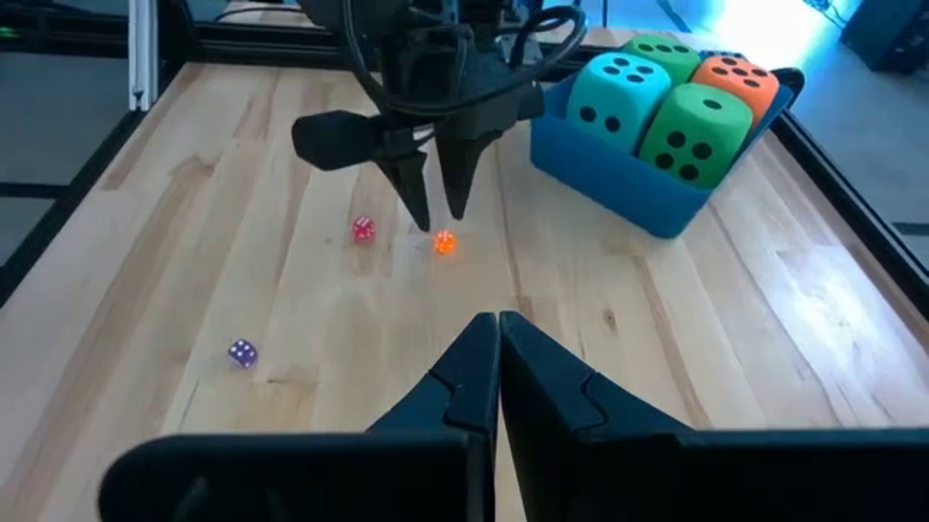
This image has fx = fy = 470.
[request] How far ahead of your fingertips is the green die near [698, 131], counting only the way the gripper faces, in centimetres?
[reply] Approximately 34.4 cm
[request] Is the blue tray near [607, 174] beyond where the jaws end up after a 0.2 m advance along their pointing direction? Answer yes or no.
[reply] Yes
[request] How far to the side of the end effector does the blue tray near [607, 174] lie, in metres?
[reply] 0.122 m to the right
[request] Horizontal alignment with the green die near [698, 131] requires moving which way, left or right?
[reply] Right
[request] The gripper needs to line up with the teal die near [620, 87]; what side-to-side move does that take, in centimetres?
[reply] 13.8 cm to the right
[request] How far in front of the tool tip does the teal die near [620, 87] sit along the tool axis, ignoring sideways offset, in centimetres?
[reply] Approximately 38.0 cm
